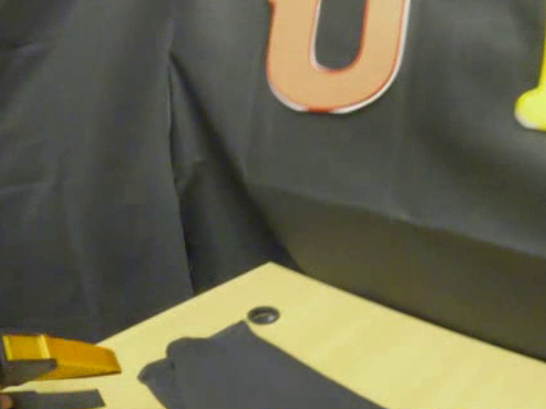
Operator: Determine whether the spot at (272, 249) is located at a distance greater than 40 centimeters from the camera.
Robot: Yes.
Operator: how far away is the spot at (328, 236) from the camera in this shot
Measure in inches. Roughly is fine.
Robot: 24 inches.
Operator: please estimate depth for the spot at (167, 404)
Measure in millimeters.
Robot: 401 millimeters.
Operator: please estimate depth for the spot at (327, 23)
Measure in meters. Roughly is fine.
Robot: 0.52 meters.
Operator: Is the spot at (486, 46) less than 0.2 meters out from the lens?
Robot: No.
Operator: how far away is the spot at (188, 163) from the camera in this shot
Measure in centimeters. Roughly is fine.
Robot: 69 centimeters.
